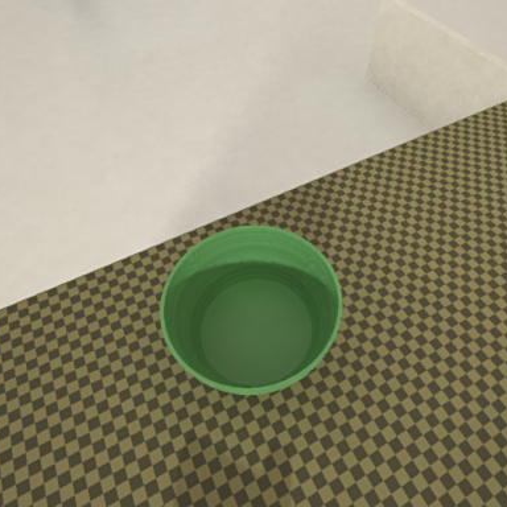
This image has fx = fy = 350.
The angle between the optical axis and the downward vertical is 33 degrees.
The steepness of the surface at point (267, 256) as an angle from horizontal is 75 degrees.
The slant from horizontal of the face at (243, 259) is 74 degrees.
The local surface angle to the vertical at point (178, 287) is 9 degrees.
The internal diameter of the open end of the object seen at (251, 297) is 11.5cm.
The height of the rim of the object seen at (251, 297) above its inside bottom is 5.5cm.
